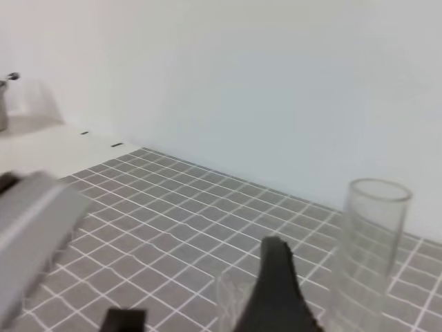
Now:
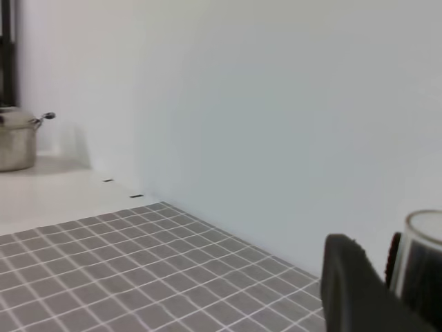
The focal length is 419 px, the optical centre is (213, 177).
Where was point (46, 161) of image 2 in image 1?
[17, 121]
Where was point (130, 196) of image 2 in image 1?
[112, 146]
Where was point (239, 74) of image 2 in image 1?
[202, 24]
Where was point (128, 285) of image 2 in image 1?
[137, 222]
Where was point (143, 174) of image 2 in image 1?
[119, 124]
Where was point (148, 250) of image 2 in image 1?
[143, 192]
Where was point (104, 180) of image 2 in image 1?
[81, 133]
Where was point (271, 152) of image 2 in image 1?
[239, 93]
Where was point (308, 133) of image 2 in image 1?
[269, 74]
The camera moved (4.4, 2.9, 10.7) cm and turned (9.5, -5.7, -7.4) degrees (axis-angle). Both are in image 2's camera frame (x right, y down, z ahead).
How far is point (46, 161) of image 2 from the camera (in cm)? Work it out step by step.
Same point in image 1: (17, 121)
Lens distortion: small
Corrected for the turn = (17, 121) rotated by (-9.5, 5.7, 7.4) degrees = (72, 171)
Disparity in x = 72 - 46 = 26 px
Pixels from centre = 72 - 213 = -141 px
Depth = (focal length * move right - pixels from centre * move ahead) / disparity = (419 * 4.4 - (-141) * 10.7) / 26 = (1843.6 - (-1508.7)) / 26 = 3352.3 / 26 = 128.9 cm
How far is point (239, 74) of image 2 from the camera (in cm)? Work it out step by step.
Same point in image 1: (202, 24)
Lens distortion: small
Corrected for the turn = (202, 24) rotated by (-9.5, 5.7, 7.4) degrees = (258, 101)
Disparity in y = 101 - 74 = 27 px
Pixels from centre = 101 - 177 = -76 px
Depth = (focal length * move down - pixels from centre * move ahead) / disparity = (419 * 2.9 - (-76) * 10.7) / 27 = (1215.1 - (-813.2)) / 27 = 2028.3 / 27 = 75.1 cm
